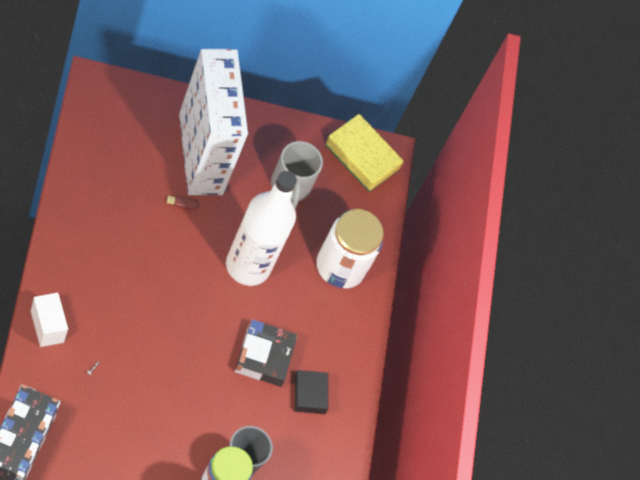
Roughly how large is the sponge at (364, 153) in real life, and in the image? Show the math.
Actual size ~ 11.9 cm
Endpoints: (340, 127), (387, 178)
Size in pixels = sqrt((387 - 340)**2 + (178 - 127)**2) = 69 px
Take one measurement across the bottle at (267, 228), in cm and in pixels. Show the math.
Actual size ~ 7.2 cm
Endpoints: (244, 217), (286, 237)
Size in pixels = sqrt((286 - 244)**2 + (237 - 217)**2) = 47 px
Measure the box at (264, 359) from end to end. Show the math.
Actual size ~ 9.1 cm
Endpoints: (258, 378), (275, 327)
Size in pixels = sqrt((275 - 258)**2 + (378 - 327)**2) = 54 px
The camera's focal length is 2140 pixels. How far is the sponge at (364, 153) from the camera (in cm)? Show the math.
Distance = focal length * actual size / size in pixels = 2140 * 11.9 / 69 = 369.1 cm
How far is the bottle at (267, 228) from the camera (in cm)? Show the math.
Distance = focal length * actual size / size in pixels = 2140 * 7.2 / 47 = 327.8 cm
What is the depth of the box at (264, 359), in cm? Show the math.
Distance = focal length * actual size / size in pixels = 2140 * 9.1 / 54 = 360.6 cm
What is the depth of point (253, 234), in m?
3.368
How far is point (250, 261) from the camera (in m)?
3.438
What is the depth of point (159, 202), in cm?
354.2
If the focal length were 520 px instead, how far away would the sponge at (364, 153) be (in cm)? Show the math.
Distance = focal length * actual size / size in pixels = 520 * 11.9 / 69 = 89.7 cm
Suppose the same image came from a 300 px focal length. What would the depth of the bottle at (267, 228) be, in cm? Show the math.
Distance = focal length * actual size / size in pixels = 300 * 7.2 / 47 = 46.0 cm
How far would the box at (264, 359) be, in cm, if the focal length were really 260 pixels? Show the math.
Distance = focal length * actual size / size in pixels = 260 * 9.1 / 54 = 43.8 cm
